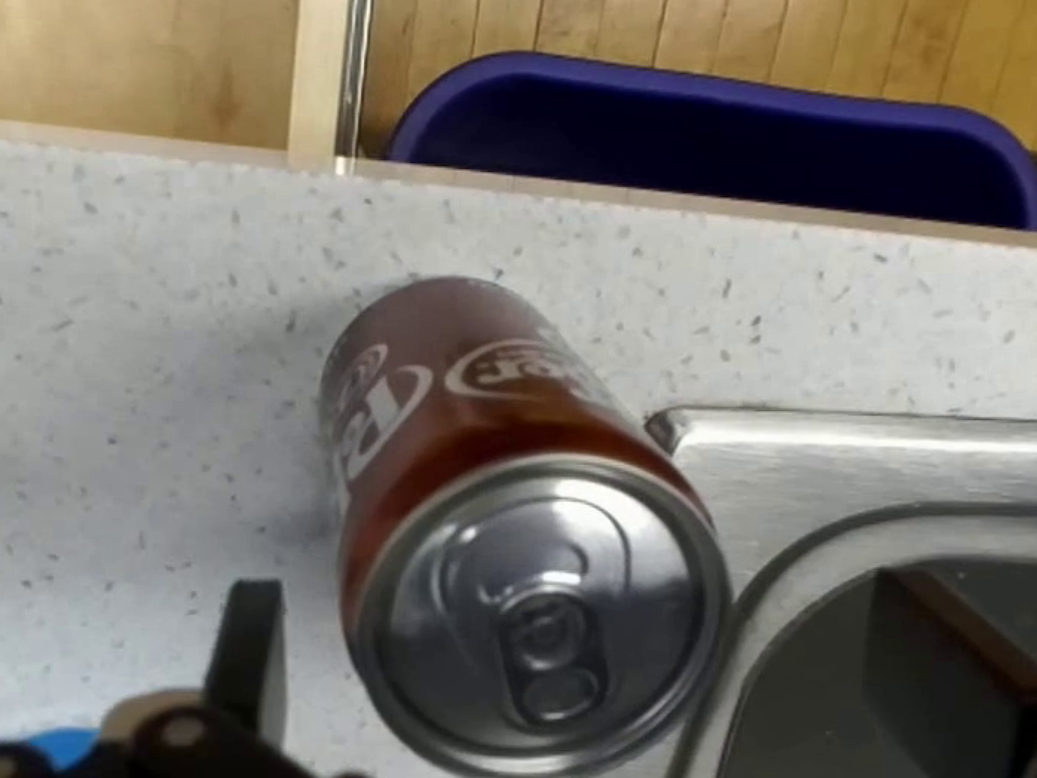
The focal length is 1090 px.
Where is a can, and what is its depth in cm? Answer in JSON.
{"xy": [531, 564], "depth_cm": 15.7}
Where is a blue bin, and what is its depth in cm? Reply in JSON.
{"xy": [544, 116], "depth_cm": 62.3}
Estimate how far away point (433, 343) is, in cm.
20.1
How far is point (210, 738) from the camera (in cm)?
11.5
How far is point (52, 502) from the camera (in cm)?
25.7
